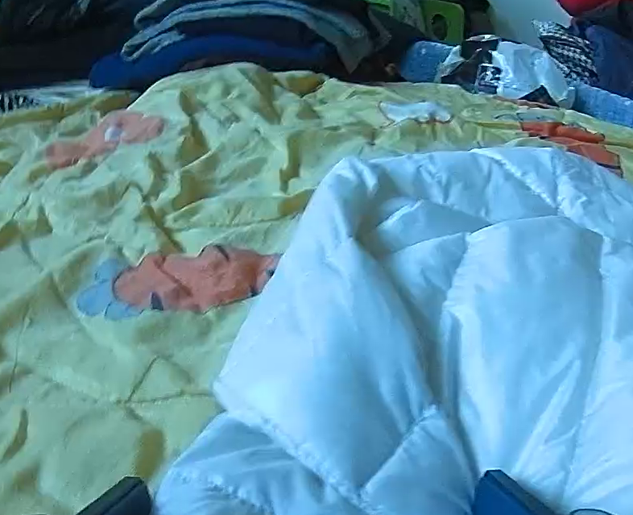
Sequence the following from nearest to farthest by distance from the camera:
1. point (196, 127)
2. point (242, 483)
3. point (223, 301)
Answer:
point (242, 483)
point (223, 301)
point (196, 127)

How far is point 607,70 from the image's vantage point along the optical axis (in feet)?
4.367

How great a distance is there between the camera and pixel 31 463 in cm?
15.6

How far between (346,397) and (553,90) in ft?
2.251

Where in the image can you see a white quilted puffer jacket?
(603, 322)

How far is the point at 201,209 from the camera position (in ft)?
1.011

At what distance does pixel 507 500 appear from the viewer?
11.5cm

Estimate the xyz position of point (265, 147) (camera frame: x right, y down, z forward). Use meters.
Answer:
(-0.033, -0.072, 0.390)

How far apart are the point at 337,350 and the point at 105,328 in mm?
103

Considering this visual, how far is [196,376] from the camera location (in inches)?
7.72

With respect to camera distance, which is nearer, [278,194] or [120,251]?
[120,251]

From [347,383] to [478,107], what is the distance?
48.0 centimetres

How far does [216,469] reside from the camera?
134mm

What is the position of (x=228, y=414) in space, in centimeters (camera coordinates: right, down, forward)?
(-2.3, 4.1, 15.2)

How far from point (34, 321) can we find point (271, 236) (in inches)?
4.71

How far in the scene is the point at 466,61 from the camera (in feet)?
2.487

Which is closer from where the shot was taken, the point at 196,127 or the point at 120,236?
the point at 120,236

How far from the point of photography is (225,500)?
12.7 cm
